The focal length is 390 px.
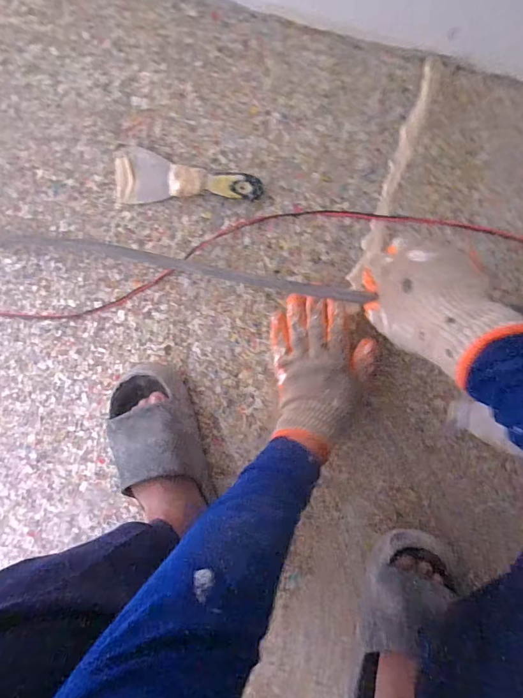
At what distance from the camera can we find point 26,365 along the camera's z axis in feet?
1.848

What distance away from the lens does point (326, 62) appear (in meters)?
0.469

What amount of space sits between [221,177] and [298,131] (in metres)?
0.114

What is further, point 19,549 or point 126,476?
point 19,549

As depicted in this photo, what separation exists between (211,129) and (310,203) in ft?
0.519

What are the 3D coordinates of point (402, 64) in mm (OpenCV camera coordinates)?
(166, -335, 458)

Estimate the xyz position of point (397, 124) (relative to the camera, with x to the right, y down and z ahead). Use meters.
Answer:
(0.162, -0.268, 0.464)

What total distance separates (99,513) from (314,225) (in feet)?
1.678

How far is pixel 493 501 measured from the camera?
488mm

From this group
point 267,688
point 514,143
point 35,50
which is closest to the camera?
point 514,143

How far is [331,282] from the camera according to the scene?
1.627ft

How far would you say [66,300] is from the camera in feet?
1.795

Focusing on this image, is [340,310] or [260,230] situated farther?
[260,230]

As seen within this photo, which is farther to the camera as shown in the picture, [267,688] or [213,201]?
[267,688]

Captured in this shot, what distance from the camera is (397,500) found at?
516 millimetres

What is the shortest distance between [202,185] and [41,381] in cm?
35.9

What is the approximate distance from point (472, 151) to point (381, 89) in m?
0.130

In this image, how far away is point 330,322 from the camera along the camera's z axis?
0.452 m

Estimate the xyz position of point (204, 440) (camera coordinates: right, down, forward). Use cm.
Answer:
(-7.9, 12.7, 54.1)

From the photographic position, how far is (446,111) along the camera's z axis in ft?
1.490

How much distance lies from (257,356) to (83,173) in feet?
1.114

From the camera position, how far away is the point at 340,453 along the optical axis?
51.9cm

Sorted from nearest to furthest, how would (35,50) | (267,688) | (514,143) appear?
(514,143) < (35,50) < (267,688)
